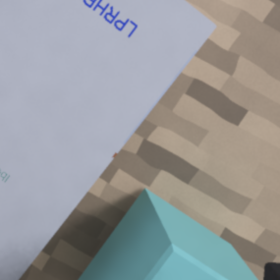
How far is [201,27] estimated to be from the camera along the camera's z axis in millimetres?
169

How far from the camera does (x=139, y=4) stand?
0.164 metres

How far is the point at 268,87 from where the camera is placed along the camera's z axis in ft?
0.692

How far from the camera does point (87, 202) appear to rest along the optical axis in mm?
211

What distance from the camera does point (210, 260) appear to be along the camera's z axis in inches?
6.65

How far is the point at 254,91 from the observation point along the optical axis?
210 mm

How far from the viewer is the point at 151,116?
20.7 centimetres

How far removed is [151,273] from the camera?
0.513 ft

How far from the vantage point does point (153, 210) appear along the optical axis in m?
0.186
